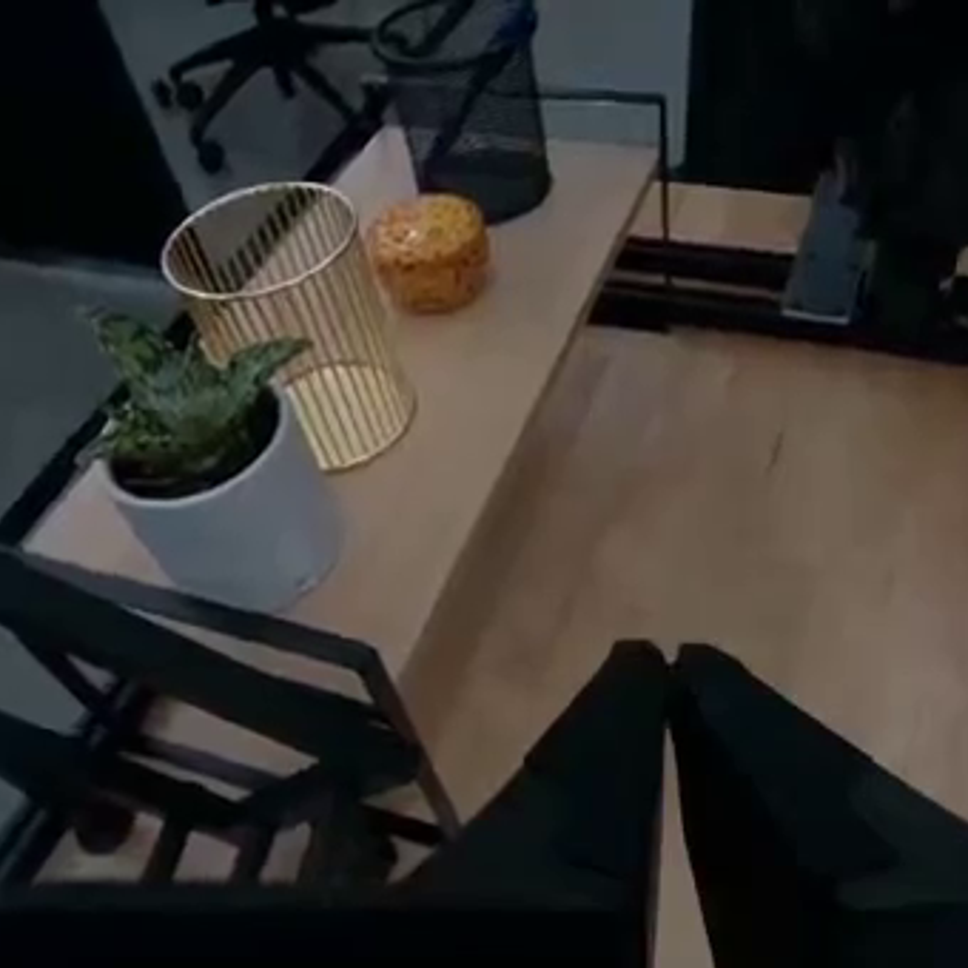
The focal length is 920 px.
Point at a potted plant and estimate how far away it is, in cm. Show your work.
Location: (206, 465)
Endpoints: (92, 459), (314, 463)
Span in pixels = sqrt((314 - 92)**2 + (463 - 459)**2) = 222 px
Real span ~ 7.7 cm
Distance = focal length * real span / span in pixels = 920 * 7.7 / 222 = 31.9 cm
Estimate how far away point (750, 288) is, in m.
0.690
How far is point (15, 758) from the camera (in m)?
0.404
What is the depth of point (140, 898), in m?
0.034
